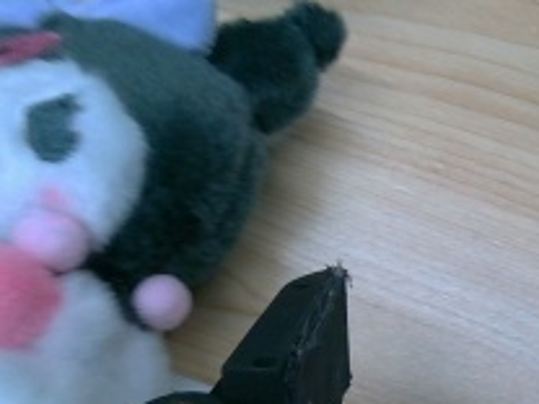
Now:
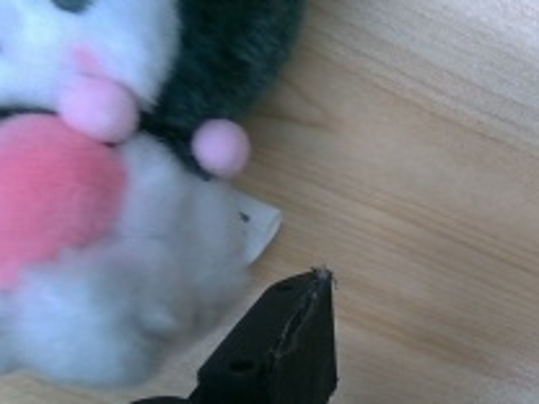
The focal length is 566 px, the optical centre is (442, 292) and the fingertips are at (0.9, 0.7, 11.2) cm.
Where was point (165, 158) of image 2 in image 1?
[105, 293]
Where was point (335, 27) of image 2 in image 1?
[282, 236]
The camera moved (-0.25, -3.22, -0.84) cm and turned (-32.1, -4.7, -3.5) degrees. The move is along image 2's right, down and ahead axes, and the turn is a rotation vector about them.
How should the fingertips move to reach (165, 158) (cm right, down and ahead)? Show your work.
Match in image 1: (105, 293)
Lens distortion: small
With the camera's turn undone = (105, 293) rotated by (32.1, 4.7, 3.5) degrees = (122, -77)
Disparity in y = -77 - 158 = -235 px
Pixels from centre = -77 - 292 = -369 px
Depth = (focal length · move down - pixels from centre · move ahead) / disparity = (566 · (-3.22) - (-369) · (-0.84)) / (-235) = (-1822.52 - 309.96) / (-235) = -2132.48 / (-235) = 9.1 cm
Right of the camera = (x - centre x) · depth / focal length = (165 - 442) · 9.1 / 566 = -4.5 cm
Down from the camera = (y - centre y) · depth / focal length = (158 - 292) · 9.1 / 566 = -2.2 cm
Offset = (right, down, depth) - fingertips = (-4.5, -2.2, 9.1) - (0.9, 0.7, 11.2) = (-5.4, -2.9, -2.1) cm
If I closed now, would that point be between the fingertips? no
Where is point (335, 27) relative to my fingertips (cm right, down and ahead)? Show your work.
Match in image 1: (282, 236)
Lens distortion: small
With the camera's turn undone = (282, 236) rotated by (32.1, 4.7, 3.5) degrees = (314, -152)
Disparity in y = -152 - 27 = -179 px
Pixels from centre = -152 - 292 = -444 px
Depth = (focal length · move down - pixels from centre · move ahead) / disparity = (566 · (-3.22) - (-444) · (-0.84)) / (-179) = (-1822.52 - 372.96) / (-179) = -2195.48 / (-179) = 12.3 cm
Right of the camera = (x - centre x) · depth / focal length = (335 - 442) · 12.3 / 566 = -2.3 cm
Down from the camera = (y - centre y) · depth / focal length = (27 - 292) · 12.3 / 566 = -5.8 cm
Offset = (right, down, depth) - fingertips = (-2.3, -5.8, 12.3) - (0.9, 0.7, 11.2) = (-3.2, -6.5, 1.1) cm
If I closed now, would that point be between the fingertips? no
